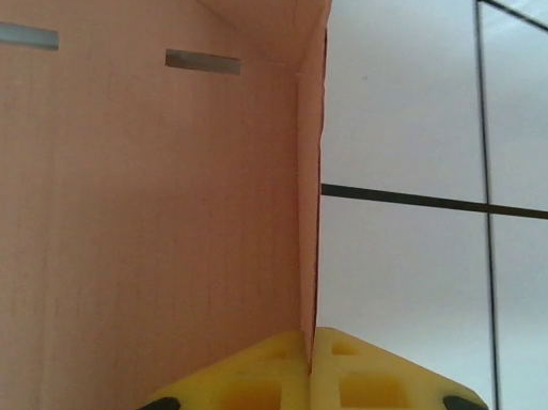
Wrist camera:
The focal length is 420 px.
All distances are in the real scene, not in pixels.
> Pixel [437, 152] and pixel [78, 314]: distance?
13.7 cm
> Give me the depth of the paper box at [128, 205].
10.9 cm
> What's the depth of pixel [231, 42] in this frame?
12.5 cm
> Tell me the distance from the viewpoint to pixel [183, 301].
11.2 cm
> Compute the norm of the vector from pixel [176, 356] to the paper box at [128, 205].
4.1 cm
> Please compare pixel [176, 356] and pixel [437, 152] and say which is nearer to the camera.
pixel [176, 356]
